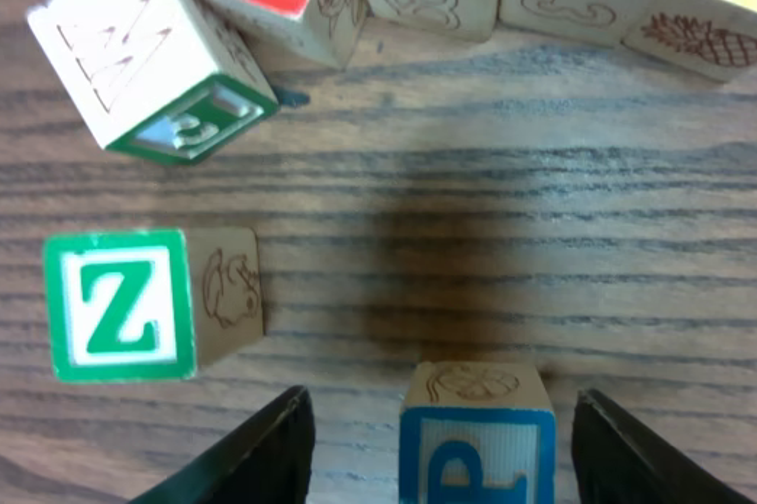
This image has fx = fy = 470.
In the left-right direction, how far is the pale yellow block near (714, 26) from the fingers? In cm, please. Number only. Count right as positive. +5.3
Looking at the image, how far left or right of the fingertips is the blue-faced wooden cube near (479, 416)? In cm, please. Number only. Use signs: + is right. +0.7
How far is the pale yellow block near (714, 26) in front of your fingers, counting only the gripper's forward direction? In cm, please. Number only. 2.8
